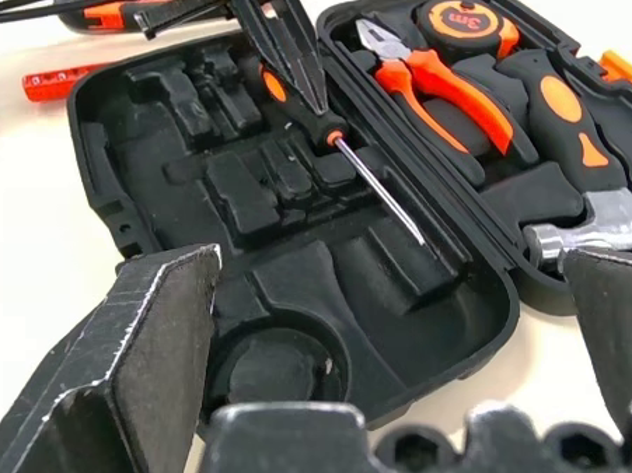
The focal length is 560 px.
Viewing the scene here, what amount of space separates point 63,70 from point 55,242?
12.4cm

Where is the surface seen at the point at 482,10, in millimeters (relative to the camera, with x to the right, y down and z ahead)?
(109, -148, 357)

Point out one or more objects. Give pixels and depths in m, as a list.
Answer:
- orange-and-black-handled screwdriver (318,126): 0.290 m

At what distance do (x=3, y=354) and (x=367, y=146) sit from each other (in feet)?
0.625

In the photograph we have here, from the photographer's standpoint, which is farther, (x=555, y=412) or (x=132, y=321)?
(x=555, y=412)

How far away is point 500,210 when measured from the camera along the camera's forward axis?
25.5 cm

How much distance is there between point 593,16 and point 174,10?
29.8cm

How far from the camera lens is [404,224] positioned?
260 mm

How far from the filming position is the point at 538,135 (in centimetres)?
28.9

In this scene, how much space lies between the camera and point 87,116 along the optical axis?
30.3 centimetres

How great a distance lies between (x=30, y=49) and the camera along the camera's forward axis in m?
0.381

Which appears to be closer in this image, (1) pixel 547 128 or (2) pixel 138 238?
(2) pixel 138 238

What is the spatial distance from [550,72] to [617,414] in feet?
0.913

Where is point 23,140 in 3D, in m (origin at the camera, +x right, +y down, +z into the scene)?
(-0.163, -0.054, 0.325)

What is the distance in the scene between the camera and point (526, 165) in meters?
0.279

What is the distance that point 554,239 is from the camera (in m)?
0.244

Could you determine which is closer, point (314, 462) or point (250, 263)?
point (314, 462)

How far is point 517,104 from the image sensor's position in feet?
0.990
